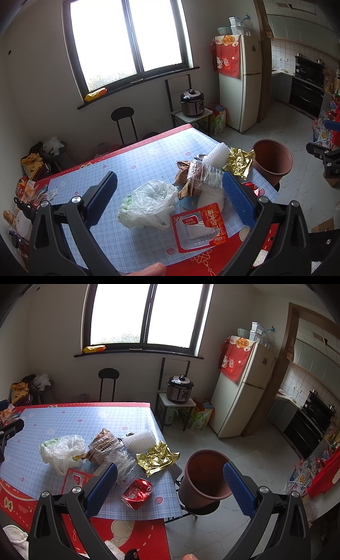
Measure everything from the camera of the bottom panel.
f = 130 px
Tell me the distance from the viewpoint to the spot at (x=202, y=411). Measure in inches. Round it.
68 inches

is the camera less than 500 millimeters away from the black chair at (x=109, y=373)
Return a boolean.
False

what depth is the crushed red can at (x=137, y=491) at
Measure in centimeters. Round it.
36 centimeters

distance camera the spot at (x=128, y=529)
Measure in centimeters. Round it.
28 centimeters

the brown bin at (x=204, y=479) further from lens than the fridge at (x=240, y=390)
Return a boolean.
False

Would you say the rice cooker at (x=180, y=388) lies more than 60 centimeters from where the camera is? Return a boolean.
True

